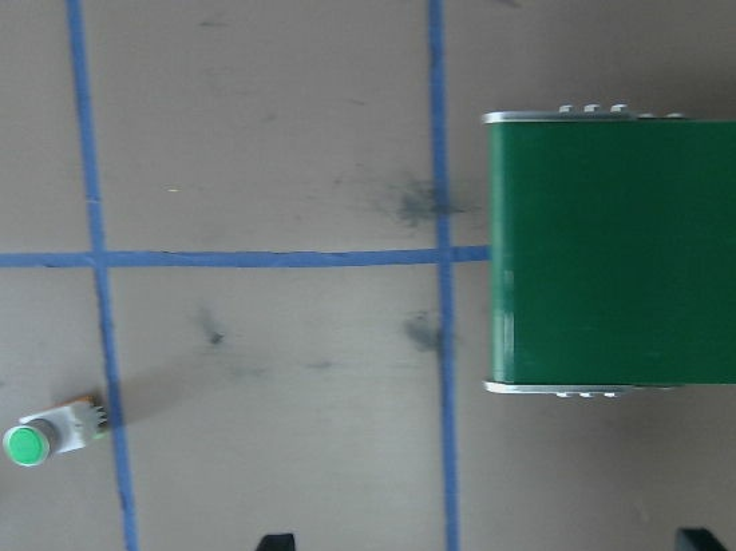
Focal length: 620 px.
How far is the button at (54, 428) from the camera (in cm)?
41.8
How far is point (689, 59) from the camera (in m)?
0.40
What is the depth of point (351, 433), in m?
0.45
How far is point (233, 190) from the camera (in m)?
0.42
